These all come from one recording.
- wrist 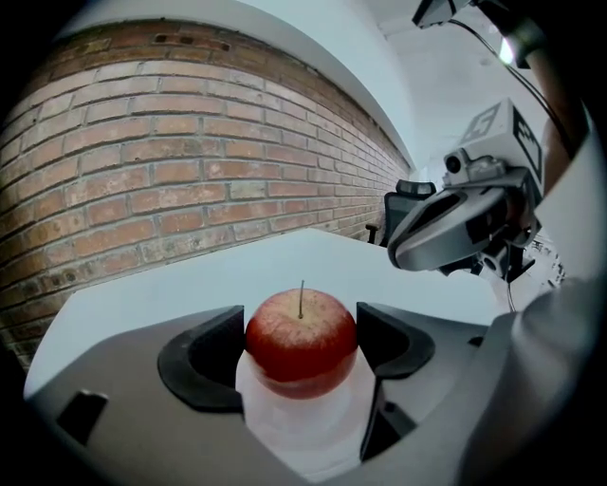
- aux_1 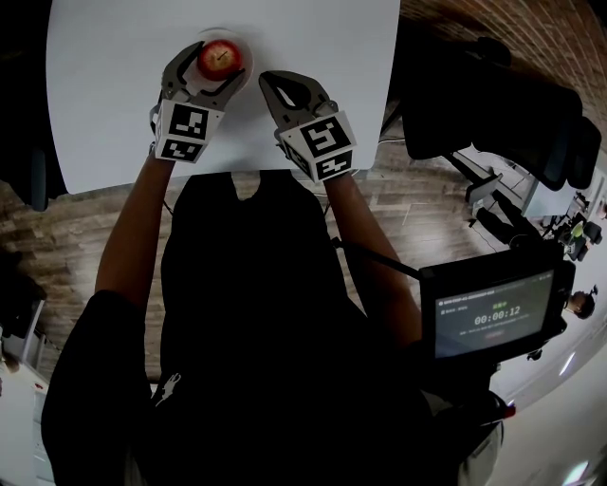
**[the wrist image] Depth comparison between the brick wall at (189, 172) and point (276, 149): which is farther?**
Point (276, 149), it's more distant.

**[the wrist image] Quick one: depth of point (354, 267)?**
Estimated at 0.294 m.

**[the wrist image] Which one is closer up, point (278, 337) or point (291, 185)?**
Point (278, 337) is in front.

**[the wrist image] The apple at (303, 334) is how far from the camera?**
0.075 m from the camera.

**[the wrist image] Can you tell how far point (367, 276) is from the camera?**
It's about 0.261 m away.

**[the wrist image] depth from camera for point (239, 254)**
I'd estimate 0.346 m.

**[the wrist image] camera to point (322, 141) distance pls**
Approximately 0.532 m.

